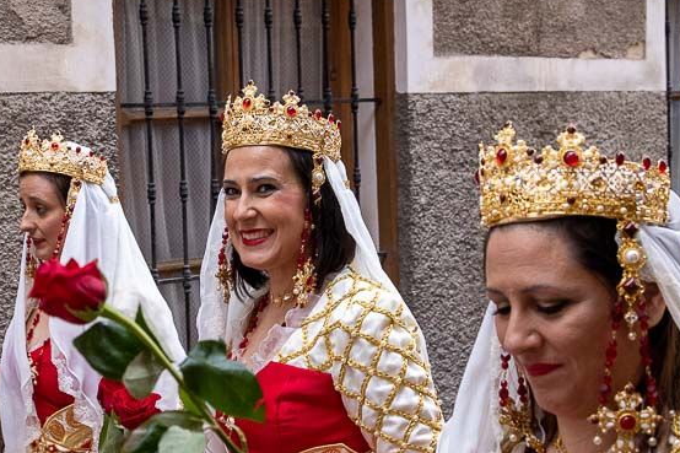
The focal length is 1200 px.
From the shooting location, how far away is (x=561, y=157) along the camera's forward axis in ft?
7.22

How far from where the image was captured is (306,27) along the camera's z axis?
5865 mm

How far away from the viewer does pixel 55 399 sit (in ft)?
12.5

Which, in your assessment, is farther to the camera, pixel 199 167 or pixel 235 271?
pixel 199 167

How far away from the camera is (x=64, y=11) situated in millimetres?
4605

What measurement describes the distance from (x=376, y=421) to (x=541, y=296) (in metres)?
1.11

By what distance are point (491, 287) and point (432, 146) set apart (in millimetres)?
3766

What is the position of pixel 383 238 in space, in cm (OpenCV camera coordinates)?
(21, 6, 597)

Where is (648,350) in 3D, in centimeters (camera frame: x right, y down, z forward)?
(56, 22, 220)

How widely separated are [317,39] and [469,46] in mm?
797

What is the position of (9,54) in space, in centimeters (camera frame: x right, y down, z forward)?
(-125, -65, 445)

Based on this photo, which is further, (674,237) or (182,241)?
(182,241)

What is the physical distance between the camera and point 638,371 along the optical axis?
2184mm

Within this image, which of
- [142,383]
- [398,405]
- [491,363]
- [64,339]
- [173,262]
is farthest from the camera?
[173,262]

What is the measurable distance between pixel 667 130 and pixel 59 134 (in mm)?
4204

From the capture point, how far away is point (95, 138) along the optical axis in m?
4.71

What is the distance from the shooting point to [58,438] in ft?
12.5

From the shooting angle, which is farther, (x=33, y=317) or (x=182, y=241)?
(x=182, y=241)

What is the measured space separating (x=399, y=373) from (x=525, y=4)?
3.70 m

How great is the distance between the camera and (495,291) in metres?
2.19

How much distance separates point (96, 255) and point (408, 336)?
117cm

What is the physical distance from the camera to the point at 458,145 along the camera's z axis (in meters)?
6.05

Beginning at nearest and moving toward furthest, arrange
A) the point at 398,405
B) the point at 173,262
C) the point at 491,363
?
the point at 491,363 < the point at 398,405 < the point at 173,262
